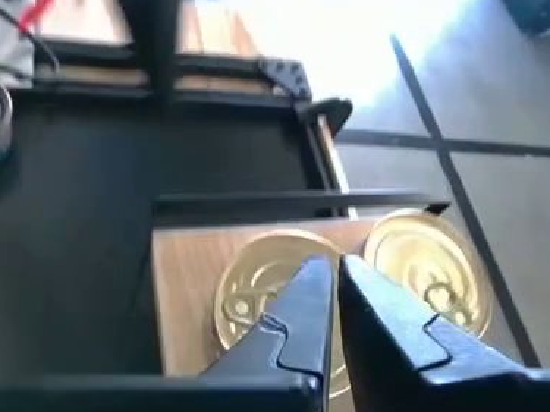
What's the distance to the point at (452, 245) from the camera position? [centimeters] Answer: 29.4cm.
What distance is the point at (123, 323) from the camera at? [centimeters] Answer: 39.6cm.
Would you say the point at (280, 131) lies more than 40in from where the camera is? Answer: No.
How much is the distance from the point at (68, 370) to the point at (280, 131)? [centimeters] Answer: 33.1cm.
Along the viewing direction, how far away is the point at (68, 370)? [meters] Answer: 0.365m.
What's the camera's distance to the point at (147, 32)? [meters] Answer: 0.193m.
